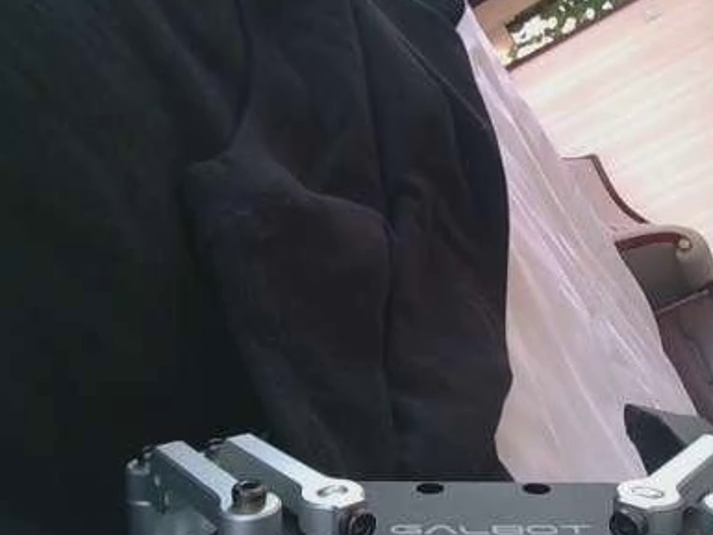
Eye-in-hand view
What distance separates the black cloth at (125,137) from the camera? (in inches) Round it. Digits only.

8

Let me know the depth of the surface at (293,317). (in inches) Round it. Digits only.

8

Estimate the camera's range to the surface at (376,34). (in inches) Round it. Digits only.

14

